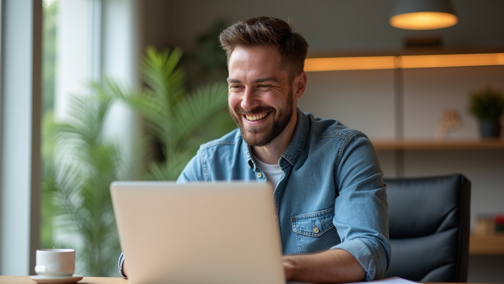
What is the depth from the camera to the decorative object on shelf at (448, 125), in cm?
406.6
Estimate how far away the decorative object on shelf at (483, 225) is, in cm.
378.3
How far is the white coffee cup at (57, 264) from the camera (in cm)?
117.6
